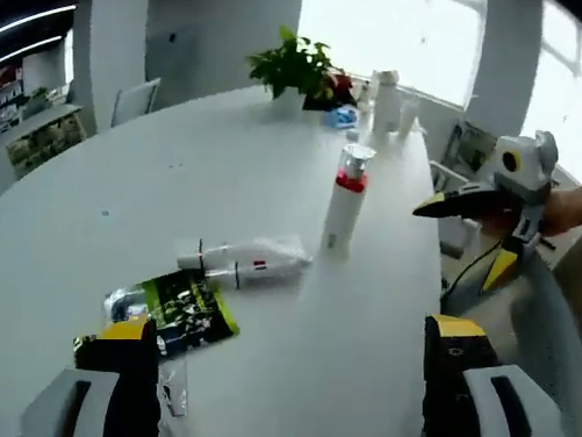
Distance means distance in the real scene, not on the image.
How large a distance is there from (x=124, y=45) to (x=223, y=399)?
9.388 ft

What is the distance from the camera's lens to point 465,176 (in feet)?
5.888

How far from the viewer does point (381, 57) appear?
1770 mm

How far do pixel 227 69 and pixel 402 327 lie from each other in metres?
2.803

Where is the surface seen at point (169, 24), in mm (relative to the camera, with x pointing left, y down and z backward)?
(1483, -2385, -2040)

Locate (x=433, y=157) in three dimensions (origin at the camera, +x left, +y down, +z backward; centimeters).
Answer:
(-133.5, -56.2, -196.8)

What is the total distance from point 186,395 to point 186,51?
10.391 ft

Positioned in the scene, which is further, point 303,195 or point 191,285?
point 303,195

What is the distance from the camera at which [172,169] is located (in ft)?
1.728

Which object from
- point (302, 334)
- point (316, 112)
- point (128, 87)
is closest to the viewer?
point (302, 334)

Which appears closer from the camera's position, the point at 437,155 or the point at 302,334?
the point at 302,334

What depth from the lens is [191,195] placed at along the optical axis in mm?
452

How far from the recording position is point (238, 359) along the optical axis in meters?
0.230

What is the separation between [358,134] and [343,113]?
146mm

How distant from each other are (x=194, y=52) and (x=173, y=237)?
284.8 centimetres

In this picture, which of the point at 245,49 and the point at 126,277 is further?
the point at 245,49

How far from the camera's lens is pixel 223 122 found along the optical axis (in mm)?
824

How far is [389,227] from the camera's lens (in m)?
0.439

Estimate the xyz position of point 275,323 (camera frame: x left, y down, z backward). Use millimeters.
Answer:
(17, 124, -271)

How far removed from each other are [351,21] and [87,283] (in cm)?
251.3

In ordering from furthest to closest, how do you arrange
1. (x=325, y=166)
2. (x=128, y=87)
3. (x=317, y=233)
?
(x=128, y=87) > (x=325, y=166) > (x=317, y=233)

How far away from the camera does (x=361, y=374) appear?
0.225 metres

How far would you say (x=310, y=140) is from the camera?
74.6cm
